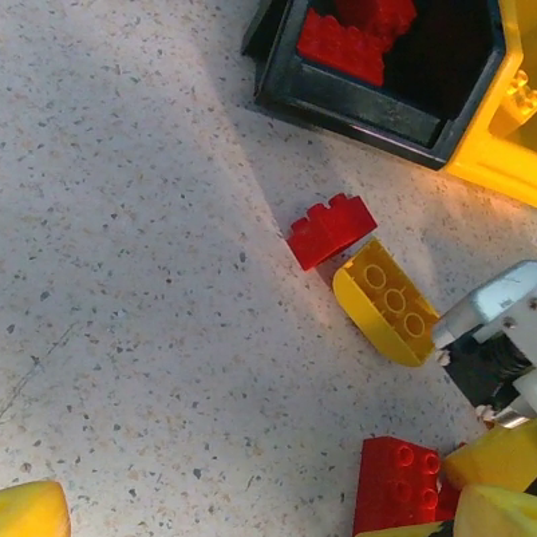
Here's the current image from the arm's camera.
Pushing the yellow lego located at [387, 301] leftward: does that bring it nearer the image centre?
yes
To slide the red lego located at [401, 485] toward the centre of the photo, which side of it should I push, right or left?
right
